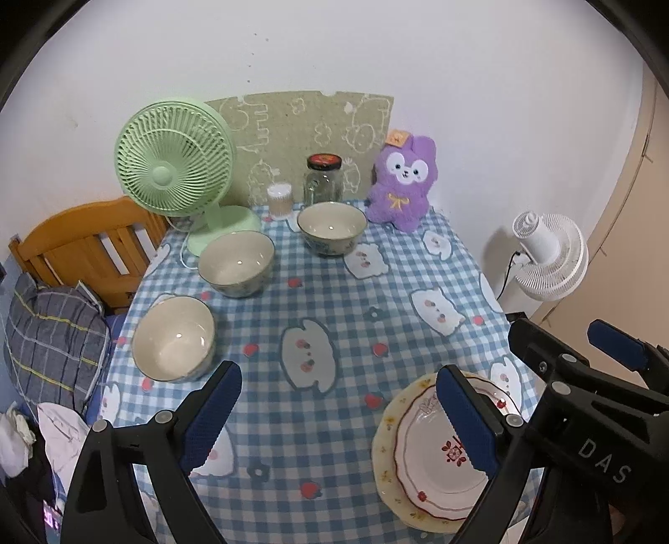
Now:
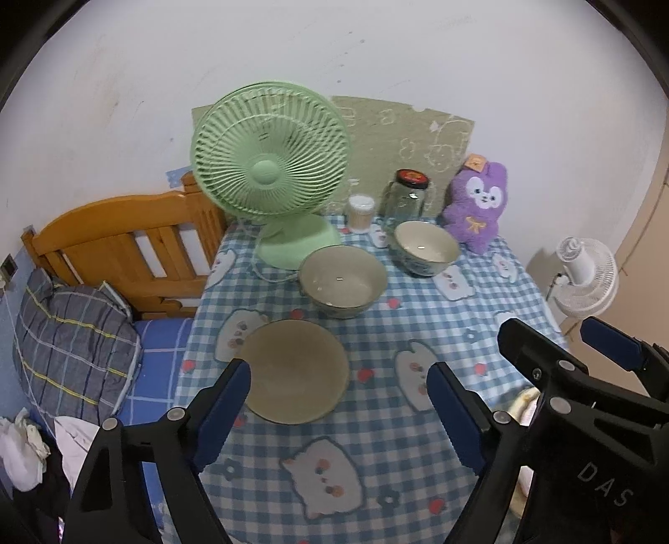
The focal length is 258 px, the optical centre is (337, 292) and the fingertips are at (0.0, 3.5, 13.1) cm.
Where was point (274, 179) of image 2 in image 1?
[169, 181]
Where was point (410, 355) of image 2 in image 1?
[300, 333]
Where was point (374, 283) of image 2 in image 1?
[265, 263]
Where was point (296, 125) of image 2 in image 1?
[179, 134]
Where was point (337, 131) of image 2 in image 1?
[217, 135]
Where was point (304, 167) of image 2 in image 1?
[191, 168]
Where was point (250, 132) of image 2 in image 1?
[148, 144]
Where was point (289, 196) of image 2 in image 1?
[184, 194]
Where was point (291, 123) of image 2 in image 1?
[176, 134]
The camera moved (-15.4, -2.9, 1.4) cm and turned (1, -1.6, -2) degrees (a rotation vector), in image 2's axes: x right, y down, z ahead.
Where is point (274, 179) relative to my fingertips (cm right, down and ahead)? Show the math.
In image 1: (169, 181)
Lens distortion: too large to triangulate
Depth by eye ≈ 28.8 cm
Right of the camera ≈ -7.7 cm
Down from the camera ≈ -13.8 cm
From the fingertips = (right, down, depth) - fingertips = (-7.7, -13.8, 28.8) - (0.0, 3.5, 13.1) = (-7.7, -17.3, 15.7) cm
Would the fingertips close on that exact spot? no
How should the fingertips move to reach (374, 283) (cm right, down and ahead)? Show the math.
In image 1: (265, 263)
Lens distortion: small
Without the rotation = (265, 263) rotated by (-1, 1.6, 2) degrees = (274, 265)
Shift in x = 274 - 374 = -100 px
Pixels from centre = 274 - 337 = -63 px
Depth = (focal length × move right - pixels from centre × move ahead) / shift = (258 × (-15.4) - (-63) × 1.4) / (-100) = (-3973.2 - (-88.2)) / (-100) = -3885 / (-100) = 38.9 cm
Right of the camera = (x - centre x) × depth / focal length = (374 - 337) × 38.9 / 258 = 5.6 cm
Down from the camera = (y - centre y) × depth / focal length = (283 - 292) × 38.9 / 258 = -1.4 cm
From the fingertips = (right, down, depth) - fingertips = (5.6, -1.4, 38.9) - (0.0, 3.5, 13.1) = (5.6, -4.9, 25.8) cm
Would the fingertips close on that exact spot? no
